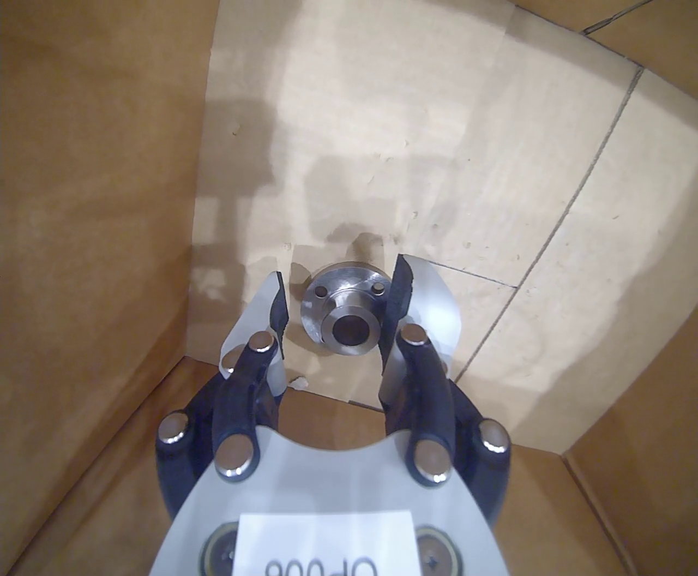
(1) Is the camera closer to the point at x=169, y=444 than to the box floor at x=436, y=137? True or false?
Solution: True
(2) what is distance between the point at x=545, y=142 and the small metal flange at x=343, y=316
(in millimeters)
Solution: 122
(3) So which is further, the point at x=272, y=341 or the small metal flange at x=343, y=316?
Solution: small metal flange at x=343, y=316
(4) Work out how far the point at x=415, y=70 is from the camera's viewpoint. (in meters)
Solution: 0.103
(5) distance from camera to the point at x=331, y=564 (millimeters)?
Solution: 42
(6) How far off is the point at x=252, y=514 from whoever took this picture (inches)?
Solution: 1.9
